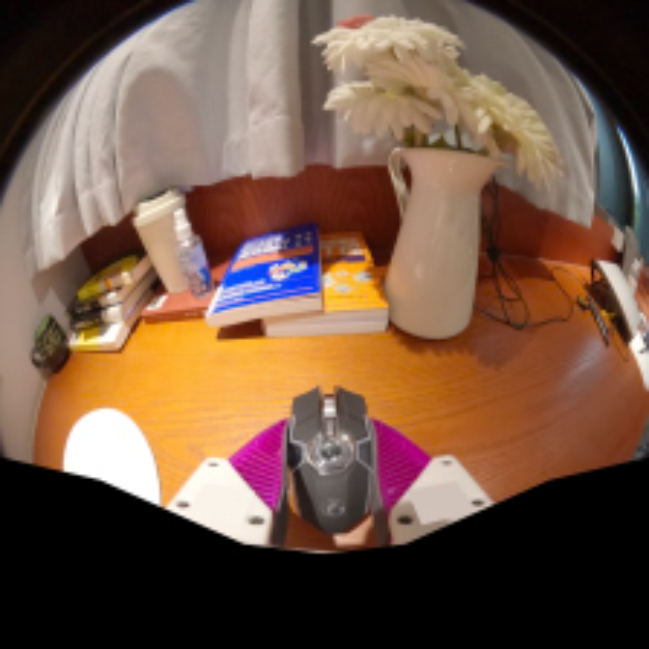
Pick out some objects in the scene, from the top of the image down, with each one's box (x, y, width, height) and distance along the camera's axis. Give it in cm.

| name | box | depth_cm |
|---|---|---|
| white pitcher vase | [385, 148, 116, 191] | 25.1 |
| black cable | [475, 180, 99, 150] | 37.6 |
| white paper cup | [133, 188, 55, 105] | 27.1 |
| clear spray bottle | [174, 209, 40, 89] | 31.9 |
| blue book | [206, 223, 118, 104] | 32.1 |
| yellow book | [264, 232, 124, 104] | 30.0 |
| red book | [142, 264, 84, 60] | 35.0 |

